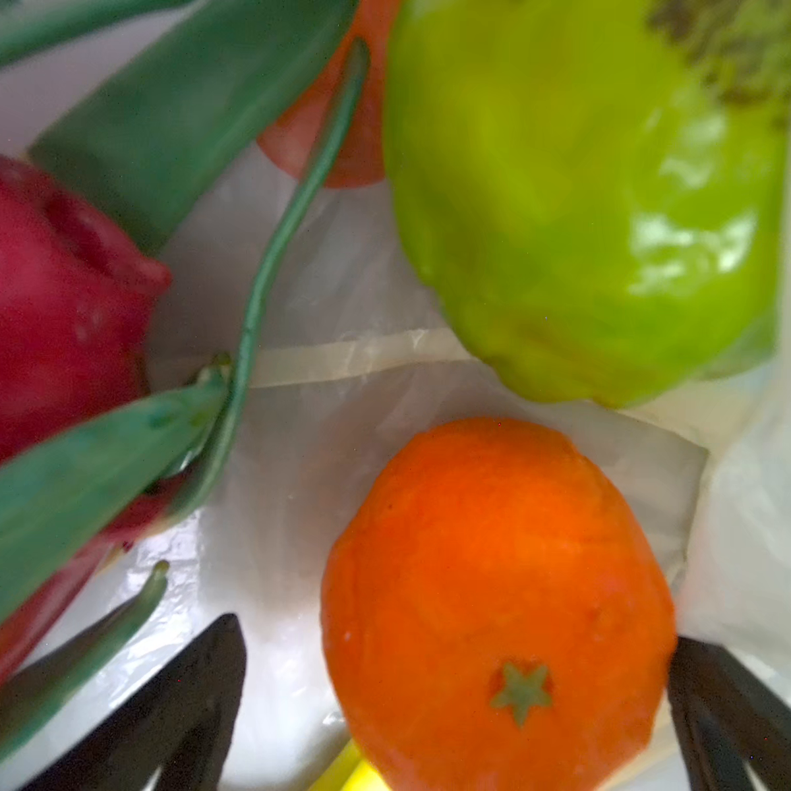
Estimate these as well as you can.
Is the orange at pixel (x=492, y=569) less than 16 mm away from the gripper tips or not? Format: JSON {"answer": false}
